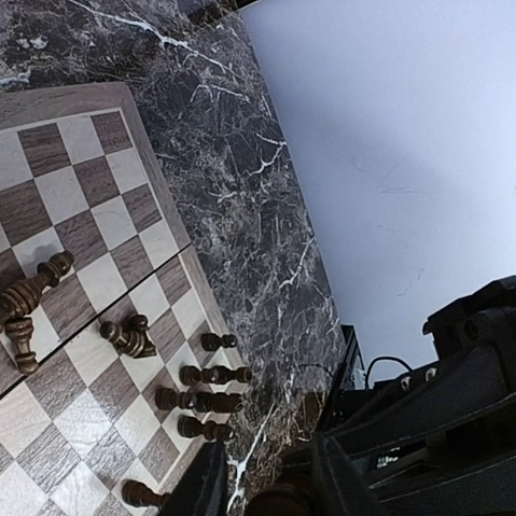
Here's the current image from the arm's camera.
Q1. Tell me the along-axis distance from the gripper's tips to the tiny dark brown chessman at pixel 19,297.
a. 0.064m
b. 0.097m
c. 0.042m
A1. a. 0.064m

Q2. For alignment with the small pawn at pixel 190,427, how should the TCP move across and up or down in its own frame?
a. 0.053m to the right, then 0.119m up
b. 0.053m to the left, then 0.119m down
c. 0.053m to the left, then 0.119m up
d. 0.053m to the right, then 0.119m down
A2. b. 0.053m to the left, then 0.119m down

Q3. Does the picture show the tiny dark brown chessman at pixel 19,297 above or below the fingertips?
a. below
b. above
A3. b. above

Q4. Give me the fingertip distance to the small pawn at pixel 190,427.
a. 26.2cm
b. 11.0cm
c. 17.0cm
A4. c. 17.0cm

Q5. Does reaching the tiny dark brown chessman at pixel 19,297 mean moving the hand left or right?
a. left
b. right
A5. a. left

